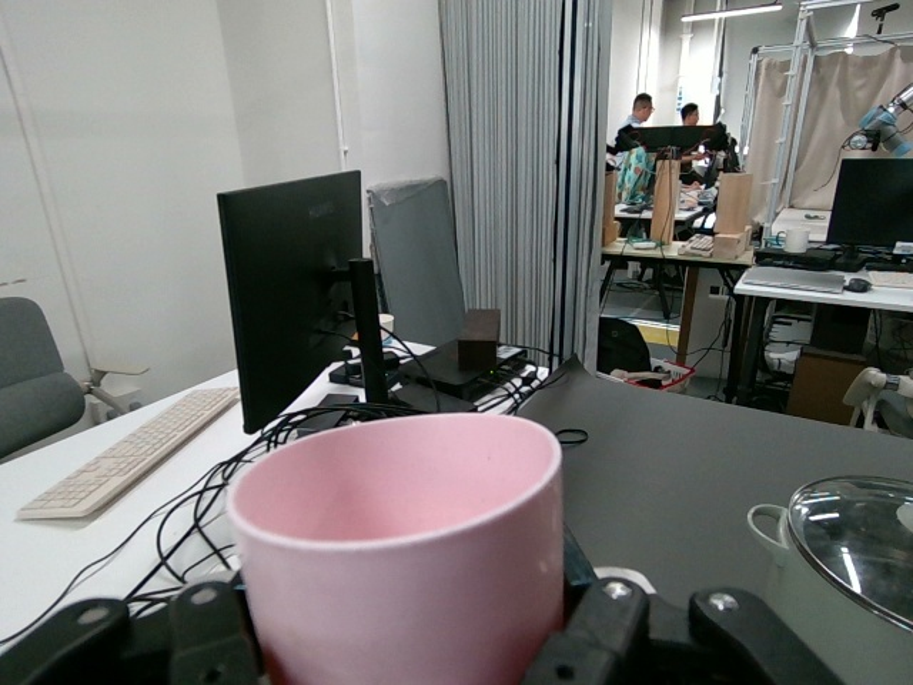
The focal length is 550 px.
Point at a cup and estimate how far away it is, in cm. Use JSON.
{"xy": [407, 541], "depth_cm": 8.9}
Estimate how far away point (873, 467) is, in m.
0.879
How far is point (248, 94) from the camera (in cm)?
234.3
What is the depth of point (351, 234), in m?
1.051
